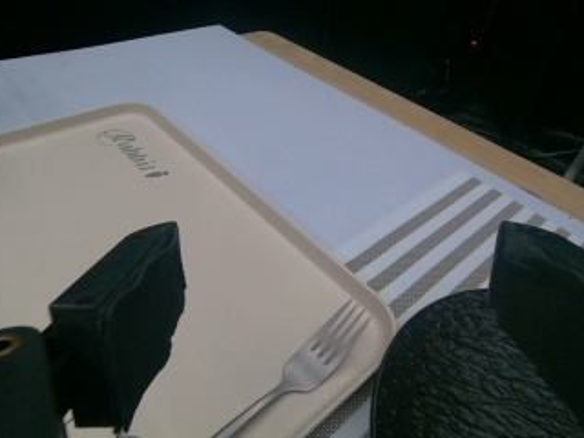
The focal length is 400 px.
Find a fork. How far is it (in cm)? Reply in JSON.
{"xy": [312, 362], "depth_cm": 24.0}
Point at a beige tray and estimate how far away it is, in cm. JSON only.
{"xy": [33, 196], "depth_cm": 32.6}
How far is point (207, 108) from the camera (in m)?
0.462
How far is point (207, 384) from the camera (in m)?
0.226
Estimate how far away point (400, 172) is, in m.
0.402
